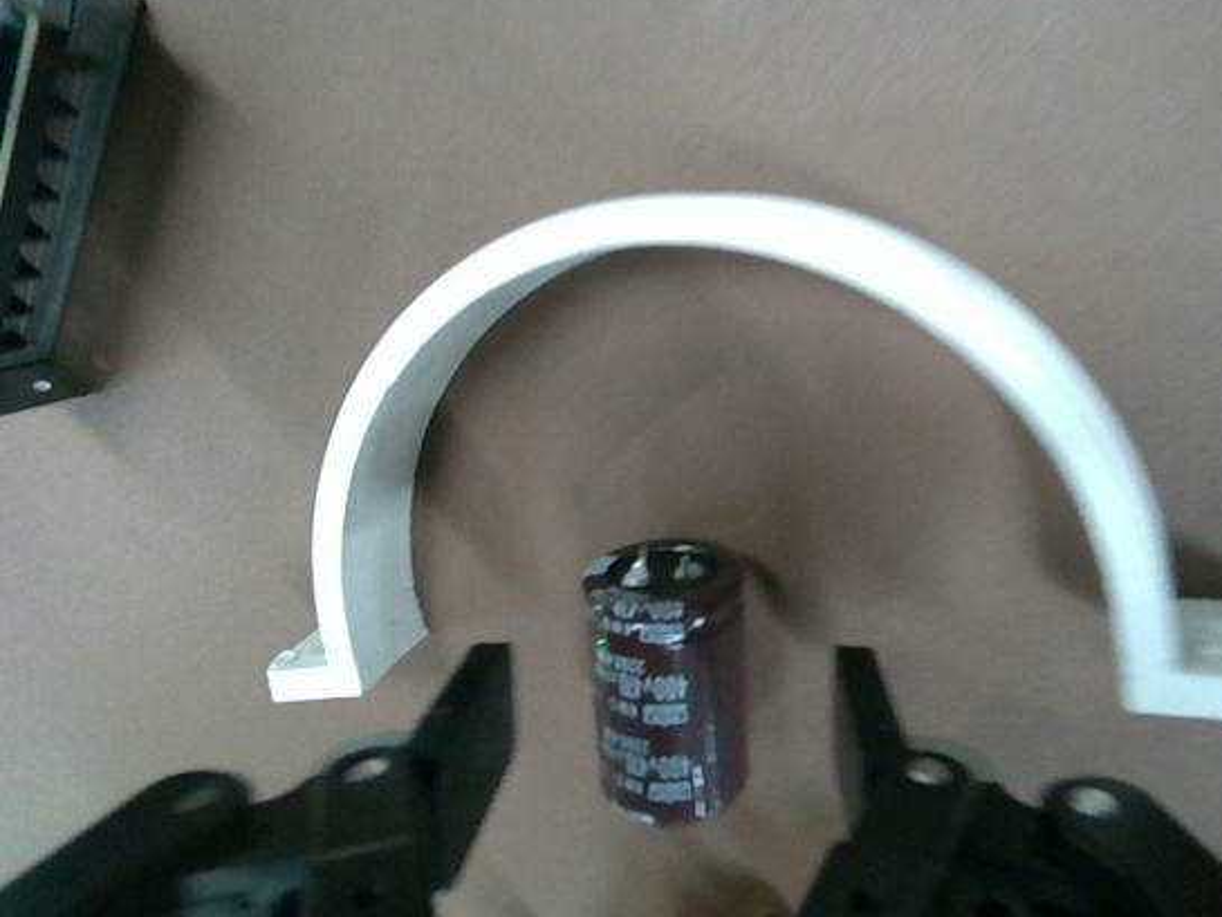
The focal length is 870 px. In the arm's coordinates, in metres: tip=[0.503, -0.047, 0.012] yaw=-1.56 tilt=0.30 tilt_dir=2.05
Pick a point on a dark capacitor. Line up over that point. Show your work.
Dark capacitor: at (662, 729)
Where the gripper would land: (670, 716)
Offset right in the picture ≈ 0.004 m
Offset up in the picture ≈ 0.006 m
Picture right, in the arm's axes = (cos(yaw), sin(yaw)) = (cos(-1.56), sin(-1.56)) = (0.011, -1.000)
Picture up, in the arm's axes = (-sin(yaw), cos(yaw)) = (1.000, 0.011)
Move = offset right × picture right + offset up × picture up = 0.004 × (0.011, -1.000) + 0.006 × (1.000, 0.011) = (0.006, -0.004) m
Target = tip + move = (0.503, -0.047) + (0.006, -0.004) = (0.509, -0.051) m
Length of the move = √(0.006² + (-0.004)²) = 0.007 m
Already lined up (within 0.02 m)? 0.007 < 0.02, so yes
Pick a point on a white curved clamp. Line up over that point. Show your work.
White curved clamp: at (741, 241)
Where the gripper would land: (670, 716)
Offset right in the picture ≈ 0.017 m
Offset up in the picture ≈ 0.089 m
Picture right, in the arm's axes = (cos(yaw), sin(yaw)) = (cos(-1.56), sin(-1.56)) = (0.011, -1.000)
Picture up, in the arm's axes = (-sin(yaw), cos(yaw)) = (1.000, 0.011)
Move = offset right × picture right + offset up × picture up = 0.017 × (0.011, -1.000) + 0.089 × (1.000, 0.011) = (0.089, -0.016) m
Target = tip + move = (0.503, -0.047) + (0.089, -0.016) = (0.592, -0.063) m
Length of the move = √(0.089² + (-0.016)²) = 0.090 m
Already lined up (within 0.02 m)? 0.090 ≥ 0.02, so no
